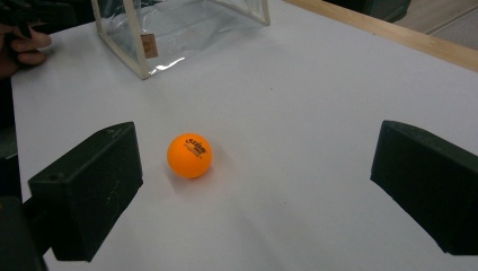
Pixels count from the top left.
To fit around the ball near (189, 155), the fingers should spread 4 cm.
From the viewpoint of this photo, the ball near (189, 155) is 20 cm away.
